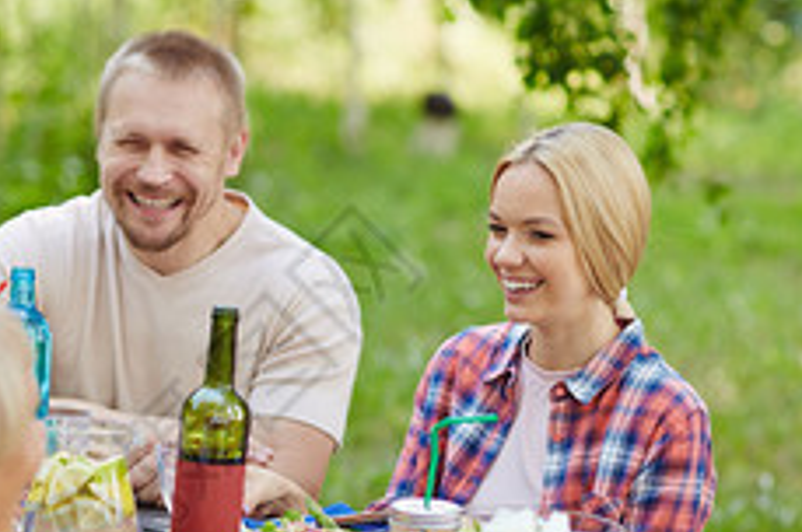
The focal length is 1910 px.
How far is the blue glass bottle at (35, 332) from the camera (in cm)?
327.7
